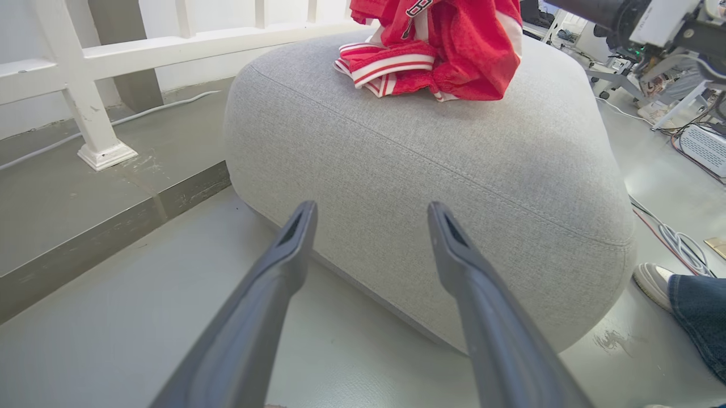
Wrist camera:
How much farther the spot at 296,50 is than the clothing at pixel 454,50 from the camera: 3.8 inches.
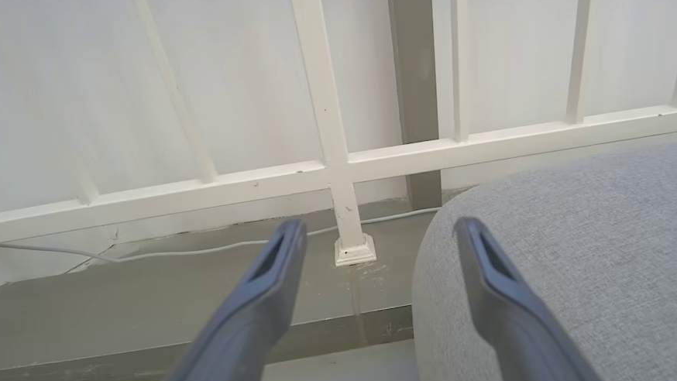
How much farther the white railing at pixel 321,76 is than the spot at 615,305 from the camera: 14.5 inches.
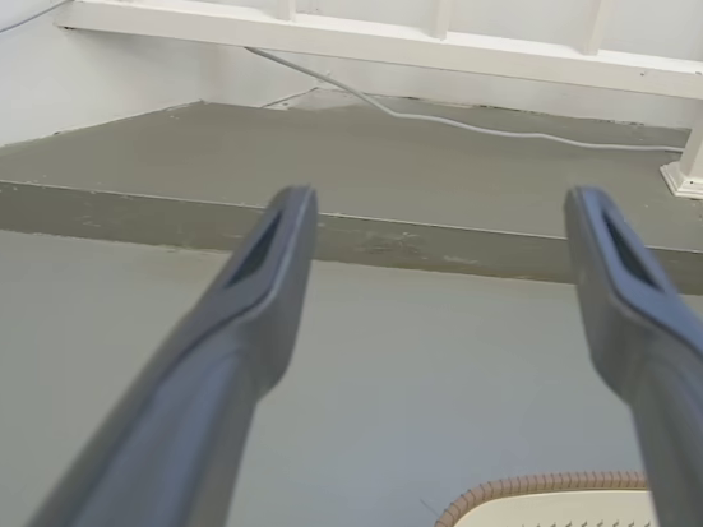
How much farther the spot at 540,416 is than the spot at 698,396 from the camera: 23.3 inches.
